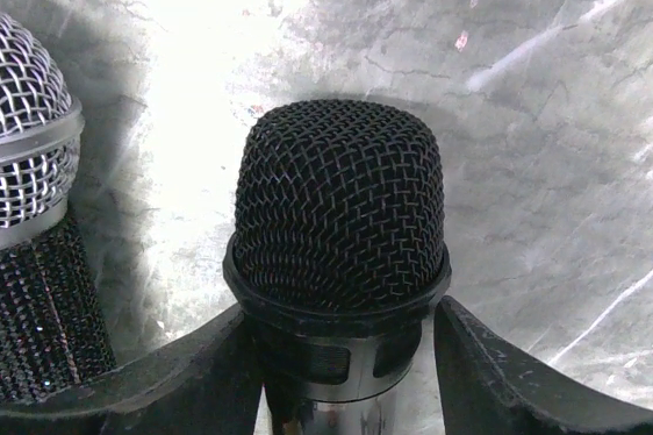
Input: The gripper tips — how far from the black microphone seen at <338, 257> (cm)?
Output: 6.1 centimetres.
